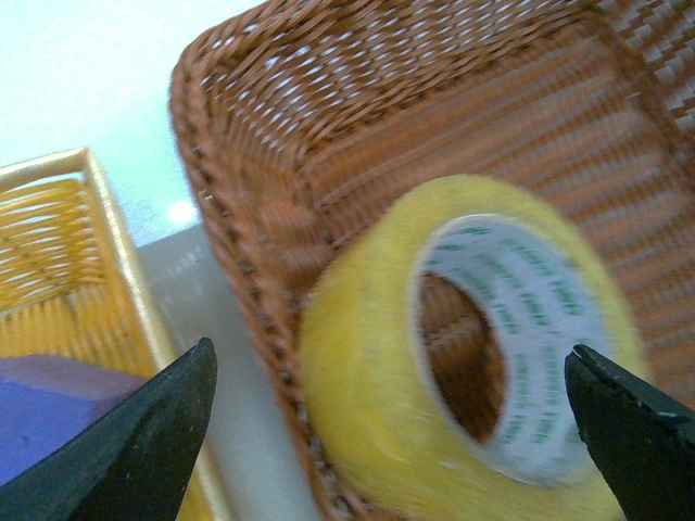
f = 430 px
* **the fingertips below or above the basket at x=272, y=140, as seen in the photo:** below
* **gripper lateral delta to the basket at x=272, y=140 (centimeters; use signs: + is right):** -4.6
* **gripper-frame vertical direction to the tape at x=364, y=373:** down
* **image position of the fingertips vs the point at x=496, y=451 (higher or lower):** higher
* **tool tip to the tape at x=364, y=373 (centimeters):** 2.6
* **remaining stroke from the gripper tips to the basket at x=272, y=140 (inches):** 5.5
